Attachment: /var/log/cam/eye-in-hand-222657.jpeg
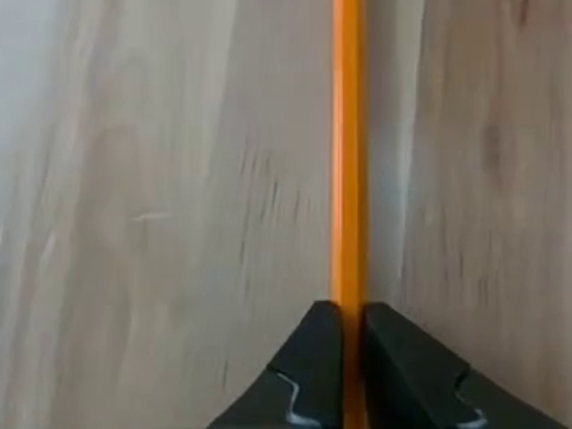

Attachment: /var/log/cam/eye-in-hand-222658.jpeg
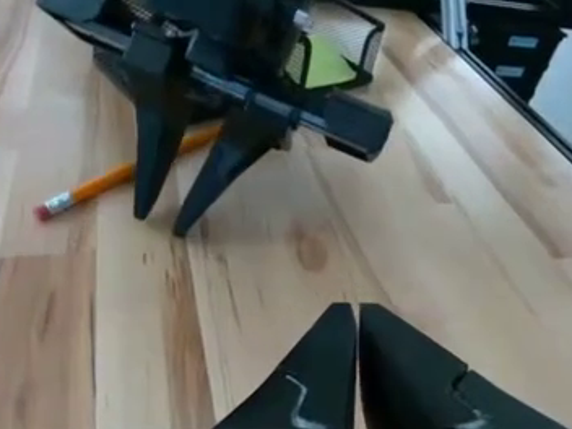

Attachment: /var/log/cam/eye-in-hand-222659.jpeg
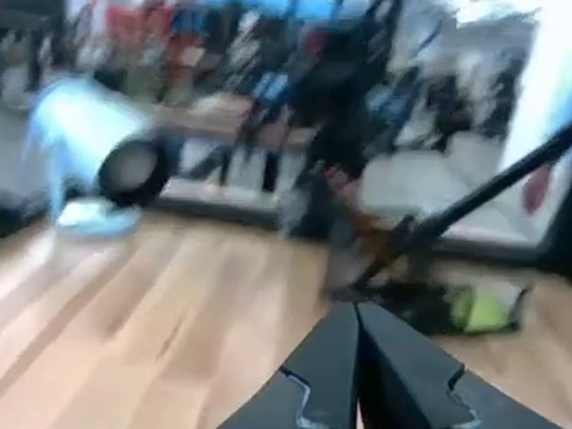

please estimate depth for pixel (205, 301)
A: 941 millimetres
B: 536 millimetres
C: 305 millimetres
B
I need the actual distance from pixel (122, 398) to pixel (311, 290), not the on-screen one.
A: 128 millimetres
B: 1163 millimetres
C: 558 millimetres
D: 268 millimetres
D
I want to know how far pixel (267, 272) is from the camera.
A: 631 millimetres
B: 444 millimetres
A
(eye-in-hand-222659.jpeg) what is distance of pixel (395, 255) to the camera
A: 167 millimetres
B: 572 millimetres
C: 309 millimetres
B
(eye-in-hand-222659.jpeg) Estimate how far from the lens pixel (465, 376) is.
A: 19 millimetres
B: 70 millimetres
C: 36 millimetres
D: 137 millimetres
B
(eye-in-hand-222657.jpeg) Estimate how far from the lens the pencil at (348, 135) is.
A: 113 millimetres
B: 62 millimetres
A
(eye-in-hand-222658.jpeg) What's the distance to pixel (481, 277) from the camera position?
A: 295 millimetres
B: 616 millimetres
A
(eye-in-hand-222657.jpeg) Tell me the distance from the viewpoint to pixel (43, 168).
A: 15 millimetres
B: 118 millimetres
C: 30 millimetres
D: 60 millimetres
B
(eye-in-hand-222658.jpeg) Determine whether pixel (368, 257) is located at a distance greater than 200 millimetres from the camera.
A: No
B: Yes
B
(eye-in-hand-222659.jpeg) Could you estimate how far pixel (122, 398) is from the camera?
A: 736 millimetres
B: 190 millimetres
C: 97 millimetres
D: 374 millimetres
D
